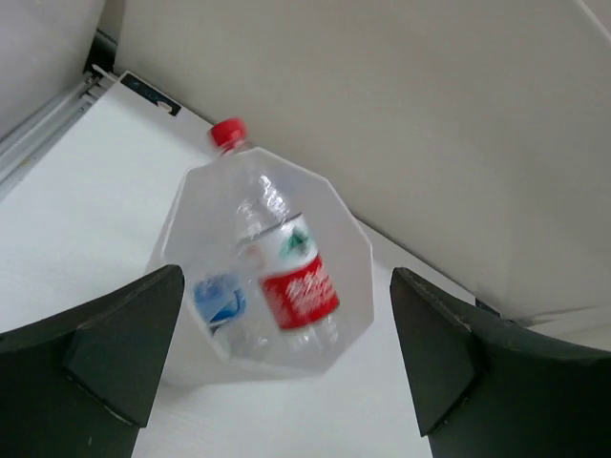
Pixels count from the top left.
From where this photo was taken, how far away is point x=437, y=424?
Its depth is about 9.8 cm.
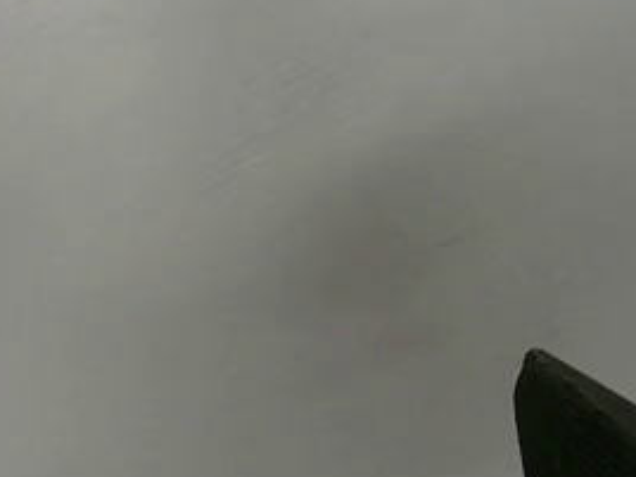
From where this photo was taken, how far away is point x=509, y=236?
Its depth is about 34.0 cm.
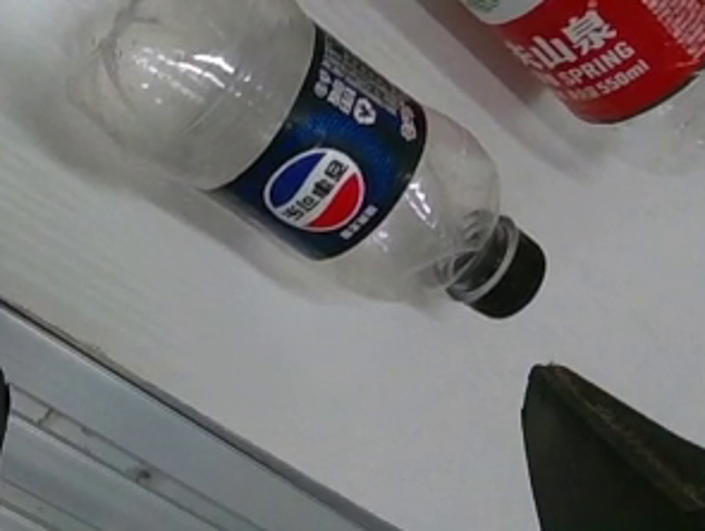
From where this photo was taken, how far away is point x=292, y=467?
Its depth is about 33.5 cm.
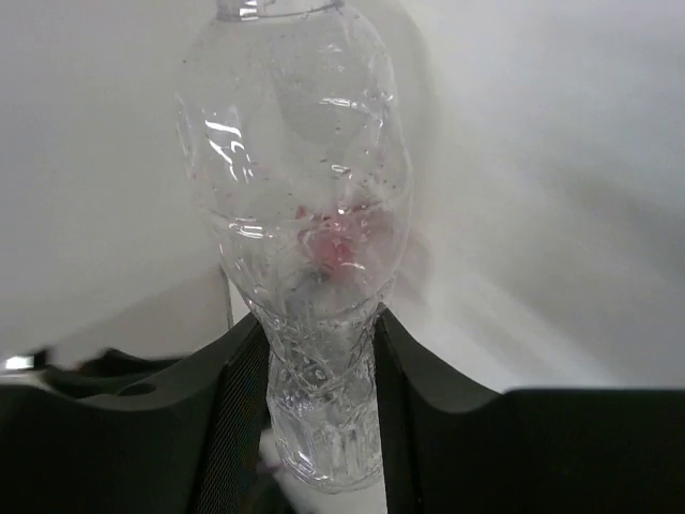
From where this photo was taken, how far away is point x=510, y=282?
Its depth is about 27.7 cm.
